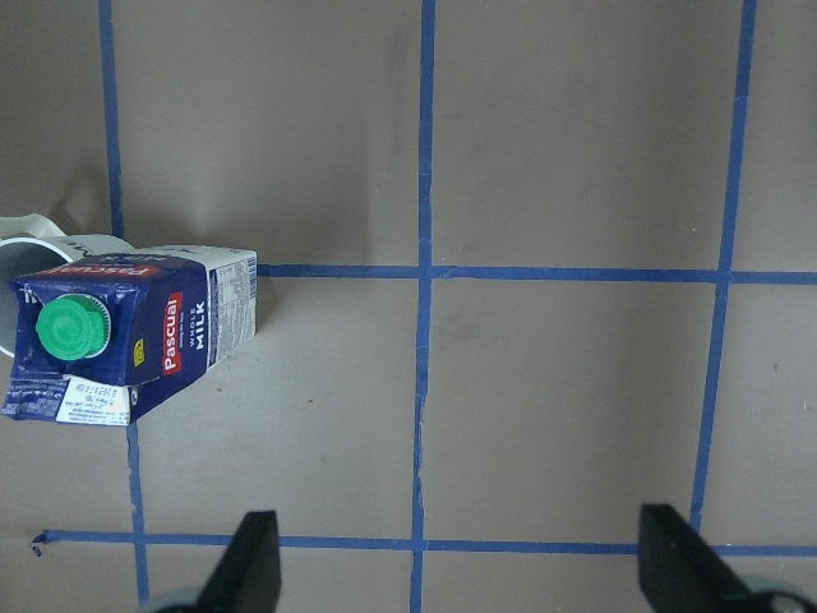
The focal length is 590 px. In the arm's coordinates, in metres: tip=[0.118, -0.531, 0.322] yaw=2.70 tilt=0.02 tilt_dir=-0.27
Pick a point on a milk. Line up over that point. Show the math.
Milk: at (123, 340)
Going straight down, the gripper lands at: (434, 333)
Offset right in the picture ≈ -0.152 m
Offset up in the picture ≈ 0.030 m
Picture right, in the arm's axes = (cos(yaw), sin(yaw)) = (cos(2.70), sin(2.70)) = (-0.904, 0.427)
Picture up, in the arm's axes = (-sin(yaw), cos(yaw)) = (-0.427, -0.904)
Move = offset right · picture right + offset up · picture up = -0.152 · (-0.904, 0.427) + 0.030 · (-0.427, -0.904) = (0.125, -0.092) m
Goal = tip + move = (0.118, -0.531) + (0.125, -0.092) = (0.243, -0.623) m
Distance to move = √(0.125² + (-0.092)²) = 0.155 m
Lined up already (within 0.02 m)? 0.155 ≥ 0.02, so no
